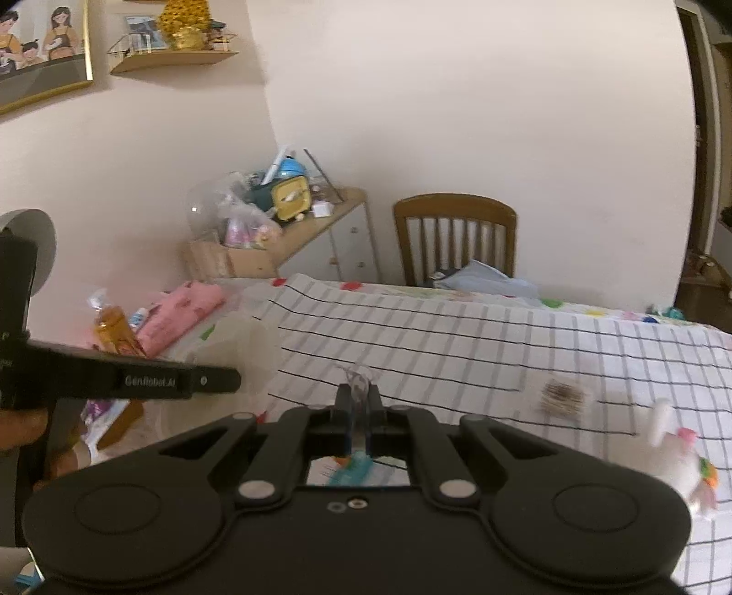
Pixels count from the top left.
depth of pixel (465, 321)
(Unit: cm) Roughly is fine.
52 cm

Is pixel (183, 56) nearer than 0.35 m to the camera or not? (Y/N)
N

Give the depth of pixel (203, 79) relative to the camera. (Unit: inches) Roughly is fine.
34 in

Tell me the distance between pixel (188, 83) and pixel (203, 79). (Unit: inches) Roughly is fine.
3 in

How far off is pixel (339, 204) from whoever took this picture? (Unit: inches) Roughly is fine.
47 in

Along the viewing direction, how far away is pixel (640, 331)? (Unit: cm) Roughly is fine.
41 cm

